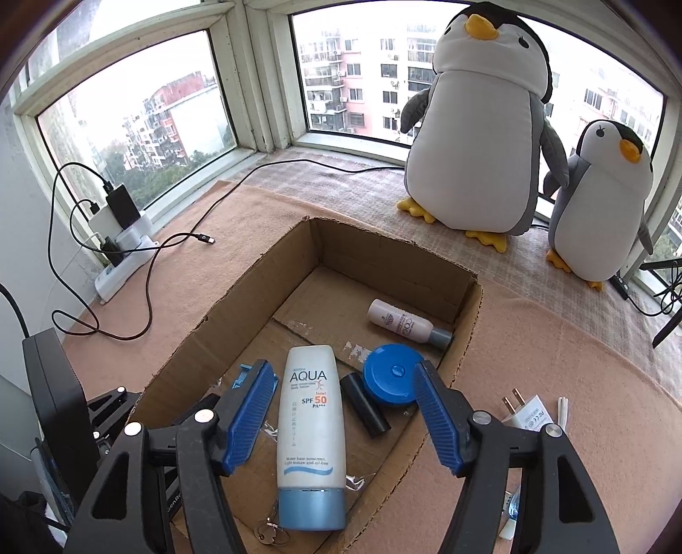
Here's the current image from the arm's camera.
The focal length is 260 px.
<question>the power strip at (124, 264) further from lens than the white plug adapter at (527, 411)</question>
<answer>Yes</answer>
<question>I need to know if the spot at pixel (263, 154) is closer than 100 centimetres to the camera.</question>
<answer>Yes</answer>
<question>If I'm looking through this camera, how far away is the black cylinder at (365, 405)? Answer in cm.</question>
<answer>17.7 centimetres</answer>
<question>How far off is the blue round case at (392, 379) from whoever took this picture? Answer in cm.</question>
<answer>18.3 centimetres</answer>
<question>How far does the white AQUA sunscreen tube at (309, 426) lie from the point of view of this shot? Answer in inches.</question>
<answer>6.2 inches</answer>
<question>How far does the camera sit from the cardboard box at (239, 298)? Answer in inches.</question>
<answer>8.0 inches</answer>
